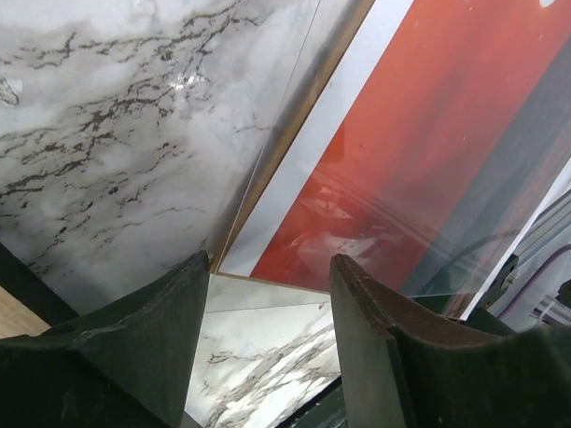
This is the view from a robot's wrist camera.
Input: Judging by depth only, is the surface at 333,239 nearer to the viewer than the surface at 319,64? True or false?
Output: False.
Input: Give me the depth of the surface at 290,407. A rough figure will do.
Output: 0.27m.
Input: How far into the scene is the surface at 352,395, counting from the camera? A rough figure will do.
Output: 0.11m.
